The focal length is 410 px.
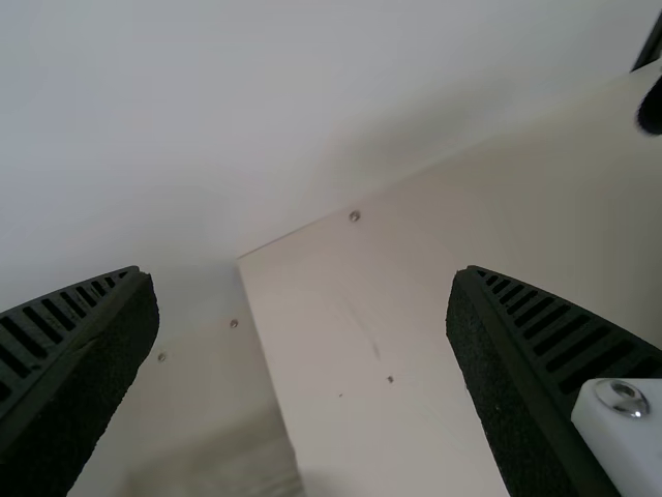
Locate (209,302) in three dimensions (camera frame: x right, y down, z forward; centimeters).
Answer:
(-18.7, 9.3, 61.9)

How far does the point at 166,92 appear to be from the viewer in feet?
1.016

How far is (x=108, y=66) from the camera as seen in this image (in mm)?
279

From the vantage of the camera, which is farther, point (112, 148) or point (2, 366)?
point (112, 148)

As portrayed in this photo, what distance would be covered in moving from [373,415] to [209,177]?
301 mm

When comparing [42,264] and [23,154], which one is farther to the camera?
[42,264]

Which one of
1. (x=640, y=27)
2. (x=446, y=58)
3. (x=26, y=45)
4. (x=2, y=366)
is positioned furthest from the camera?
(x=640, y=27)

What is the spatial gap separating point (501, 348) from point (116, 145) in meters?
0.344

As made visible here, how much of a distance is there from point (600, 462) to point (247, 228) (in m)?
0.462

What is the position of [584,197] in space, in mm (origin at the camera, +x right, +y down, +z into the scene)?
(294, -52, 463)

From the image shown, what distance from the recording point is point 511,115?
501 millimetres

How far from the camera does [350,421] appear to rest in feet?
1.418

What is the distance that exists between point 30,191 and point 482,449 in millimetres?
477

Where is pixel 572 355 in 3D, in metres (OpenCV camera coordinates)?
(0.047, 0.022, 0.078)

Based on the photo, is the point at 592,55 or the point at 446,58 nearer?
the point at 446,58

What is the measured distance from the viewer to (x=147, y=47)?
0.278 meters

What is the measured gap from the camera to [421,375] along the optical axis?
1.421 feet

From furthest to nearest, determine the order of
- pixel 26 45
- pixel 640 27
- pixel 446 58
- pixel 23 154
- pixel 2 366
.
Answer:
pixel 640 27
pixel 446 58
pixel 23 154
pixel 26 45
pixel 2 366

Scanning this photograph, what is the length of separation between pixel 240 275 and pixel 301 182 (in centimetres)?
16.0

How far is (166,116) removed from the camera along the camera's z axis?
12.89 inches

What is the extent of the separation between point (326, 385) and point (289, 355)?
0.188 ft

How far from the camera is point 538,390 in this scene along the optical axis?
0.237 feet

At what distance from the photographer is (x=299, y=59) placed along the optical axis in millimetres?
329
